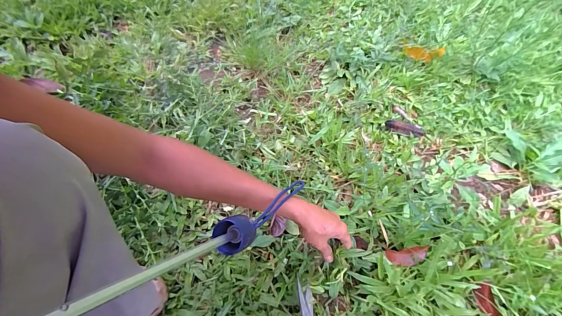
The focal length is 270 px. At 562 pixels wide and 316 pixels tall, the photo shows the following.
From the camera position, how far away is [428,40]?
73.5 cm

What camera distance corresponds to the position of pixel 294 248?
20.36 inches

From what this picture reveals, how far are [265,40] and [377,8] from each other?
36.8cm

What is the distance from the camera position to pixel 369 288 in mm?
478

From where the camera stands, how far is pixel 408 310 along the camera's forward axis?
0.470 metres

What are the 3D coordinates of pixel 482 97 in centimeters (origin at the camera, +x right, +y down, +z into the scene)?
(49.9, -15.0, 65.7)

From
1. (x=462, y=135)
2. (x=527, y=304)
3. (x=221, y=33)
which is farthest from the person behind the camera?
(x=221, y=33)

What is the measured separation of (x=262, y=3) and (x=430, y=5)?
0.528 metres

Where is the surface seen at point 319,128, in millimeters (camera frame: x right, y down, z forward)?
(98, -76, 677)

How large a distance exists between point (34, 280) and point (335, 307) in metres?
0.445

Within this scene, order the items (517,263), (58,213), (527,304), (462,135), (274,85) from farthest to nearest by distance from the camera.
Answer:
(274,85) → (462,135) → (517,263) → (527,304) → (58,213)

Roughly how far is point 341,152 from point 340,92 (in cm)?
19.7

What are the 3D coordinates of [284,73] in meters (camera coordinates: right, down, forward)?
(0.010, -0.247, 0.775)

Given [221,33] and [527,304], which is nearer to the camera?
[527,304]

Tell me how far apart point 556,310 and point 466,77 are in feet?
1.707

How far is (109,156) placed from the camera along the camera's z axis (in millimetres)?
290

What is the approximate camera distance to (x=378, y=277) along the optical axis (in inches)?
19.91

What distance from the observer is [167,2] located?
92.5cm

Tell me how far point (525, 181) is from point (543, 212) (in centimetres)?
7.0

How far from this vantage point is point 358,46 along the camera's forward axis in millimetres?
768

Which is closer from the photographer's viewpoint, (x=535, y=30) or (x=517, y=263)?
(x=517, y=263)

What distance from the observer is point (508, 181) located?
0.589 m

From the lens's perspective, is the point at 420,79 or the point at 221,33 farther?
the point at 221,33
